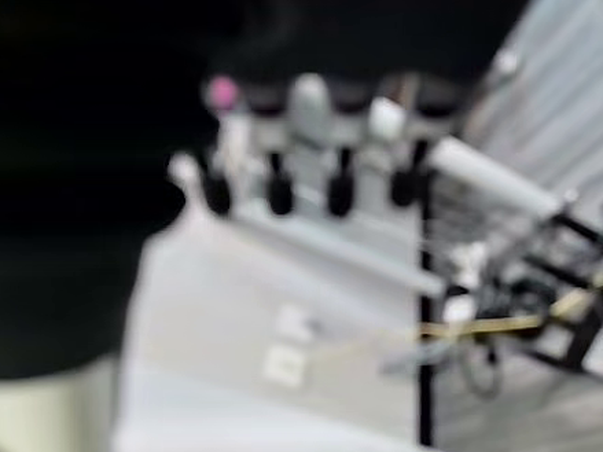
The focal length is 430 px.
farther target (the point at <84, 346>, the point at <264, 375>): the point at <264, 375>
farther target (the point at <493, 223>, the point at <326, 61>): the point at <493, 223>
farther target (the point at <587, 366>, the point at <202, 298>): the point at <202, 298>
the point at <552, 91> distance to camera: 1.221 m
3D dist the point at <326, 61> to the point at <552, 91>: 1.357 m
